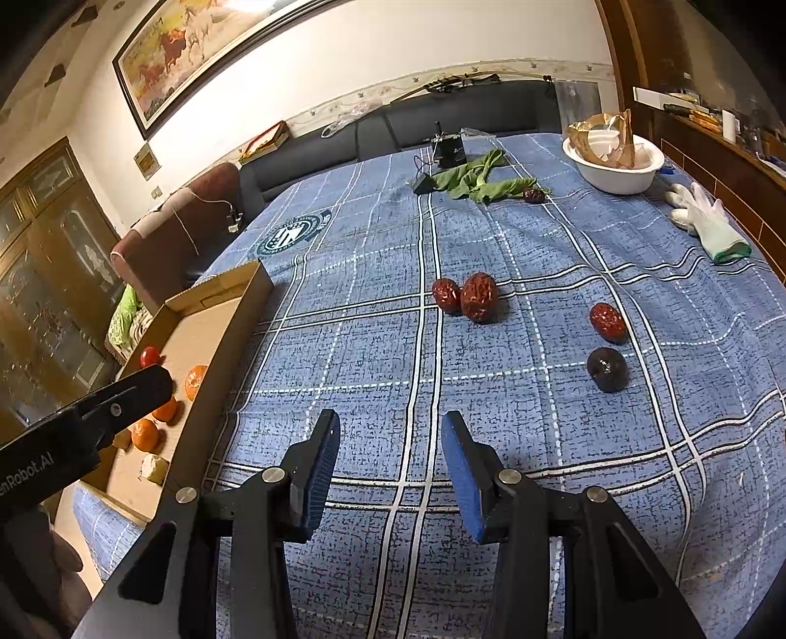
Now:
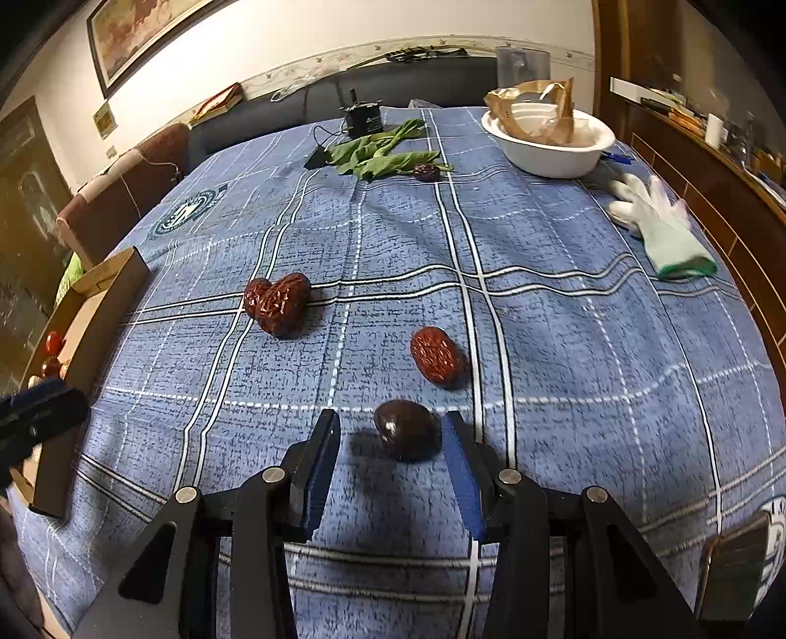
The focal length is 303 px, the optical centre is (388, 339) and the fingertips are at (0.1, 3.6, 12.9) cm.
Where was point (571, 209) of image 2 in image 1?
[646, 219]
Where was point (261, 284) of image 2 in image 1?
[449, 283]
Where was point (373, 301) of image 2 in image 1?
[544, 293]
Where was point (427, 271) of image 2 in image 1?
[576, 269]
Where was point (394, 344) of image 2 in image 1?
[573, 320]
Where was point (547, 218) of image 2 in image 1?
[634, 228]
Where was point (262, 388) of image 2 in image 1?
[480, 362]
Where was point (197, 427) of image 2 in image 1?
[422, 404]
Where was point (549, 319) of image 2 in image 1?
[659, 296]
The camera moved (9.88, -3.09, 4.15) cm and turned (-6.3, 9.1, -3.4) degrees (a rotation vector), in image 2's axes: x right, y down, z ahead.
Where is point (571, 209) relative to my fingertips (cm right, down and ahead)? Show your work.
Match in image 1: (646, 219)
Lens distortion: too large to triangulate
Depth by eye: about 20.8 cm
Right of the camera: about 15.8 cm
Down from the camera: about -11.2 cm
From the fingertips = (right, down, depth) - fingertips = (15.8, -11.2, 20.8) - (0.1, 3.6, 12.9) = (15.7, -14.8, 7.9) cm
Between the fingers? no
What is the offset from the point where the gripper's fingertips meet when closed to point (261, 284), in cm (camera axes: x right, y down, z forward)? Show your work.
Match in image 1: (449, 283)
Lens distortion: too large to triangulate
Depth by eye: about 18.4 cm
Right of the camera: about -8.4 cm
Down from the camera: about -3.6 cm
From the fingertips = (right, down, depth) - fingertips = (-8.4, -3.6, 18.4) - (0.1, 3.6, 12.9) = (-8.5, -7.2, 5.5) cm
Between the fingers? no
